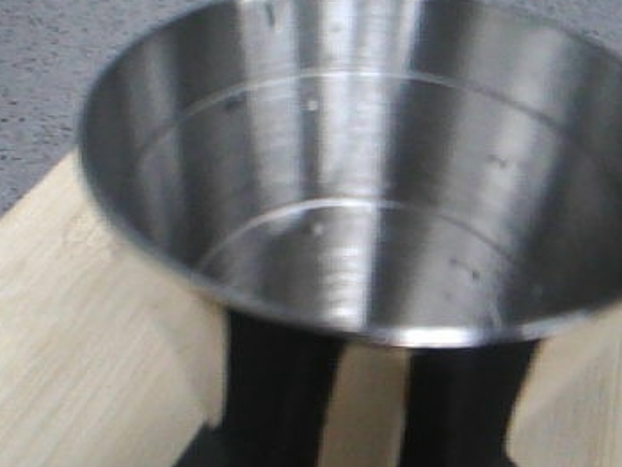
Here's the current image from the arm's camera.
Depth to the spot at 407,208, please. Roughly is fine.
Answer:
0.12 m
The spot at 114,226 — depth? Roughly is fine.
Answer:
0.07 m
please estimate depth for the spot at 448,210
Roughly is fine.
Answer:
0.12 m
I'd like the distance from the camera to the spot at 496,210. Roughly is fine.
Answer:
0.11 m
